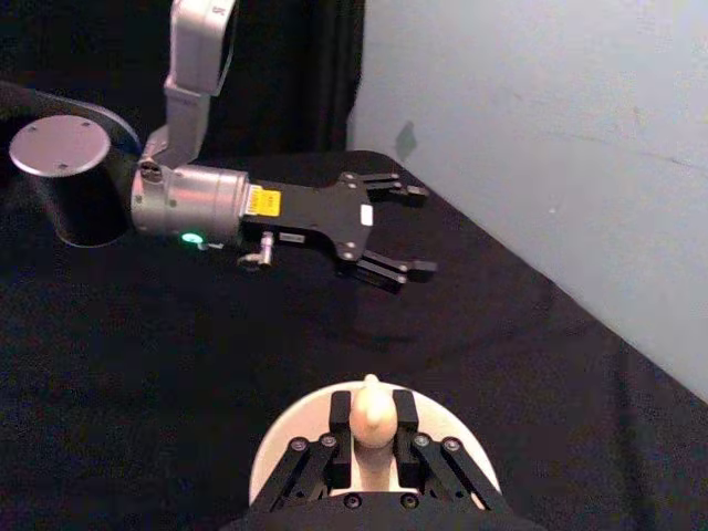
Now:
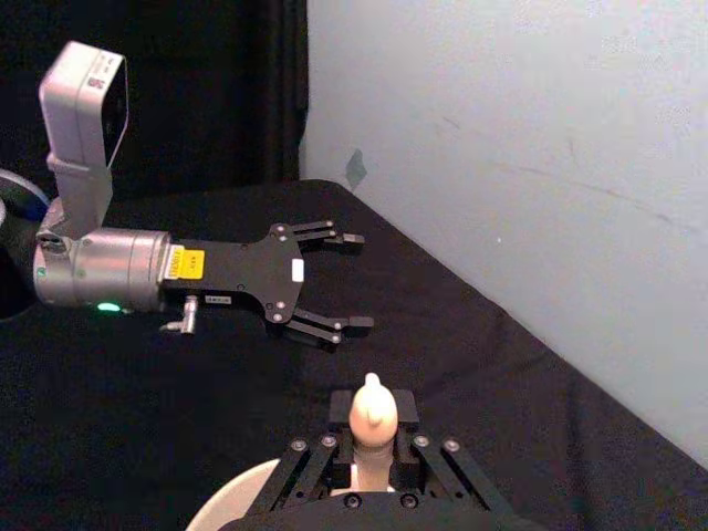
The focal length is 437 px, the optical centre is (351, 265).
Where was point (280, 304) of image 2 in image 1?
[350, 244]
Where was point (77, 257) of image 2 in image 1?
[170, 188]
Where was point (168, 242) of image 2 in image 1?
[247, 182]
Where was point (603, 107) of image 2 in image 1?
[676, 73]
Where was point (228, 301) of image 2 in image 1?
[301, 240]
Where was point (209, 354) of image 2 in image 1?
[268, 299]
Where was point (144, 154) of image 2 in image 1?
hidden
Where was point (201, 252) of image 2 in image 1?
[278, 193]
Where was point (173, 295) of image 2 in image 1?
[249, 232]
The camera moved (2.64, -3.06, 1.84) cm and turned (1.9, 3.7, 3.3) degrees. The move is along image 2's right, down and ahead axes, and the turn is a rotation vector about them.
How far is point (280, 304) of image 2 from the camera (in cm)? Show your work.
Same point in image 1: (350, 244)
Lens distortion: small
Corrected for the turn = (350, 244) rotated by (-1.9, -3.7, -3.3) degrees = (321, 259)
Shift in y = 259 - 304 = -45 px
Pixels from centre = 259 - 265 = -6 px
Depth = (focal length × move down - pixels from centre × move ahead) / shift = (437 × (-3.06) - (-6) × 1.84) / (-45) = (-1337.22 - (-11.04)) / (-45) = -1326.18 / (-45) = 29.5 cm
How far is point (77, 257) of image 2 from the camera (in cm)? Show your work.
Same point in image 1: (170, 188)
Lens distortion: small
Corrected for the turn = (170, 188) rotated by (-1.9, -3.7, -3.3) degrees = (133, 212)
Shift in x = 133 - 77 = 56 px
Pixels from centre = 133 - 351 = -218 px
Depth = (focal length × move right - pixels from centre × move ahead) / shift = (437 × 2.64 - (-218) × 1.84) / 56 = (1153.68 - (-401.12)) / 56 = 1554.8 / 56 = 27.8 cm
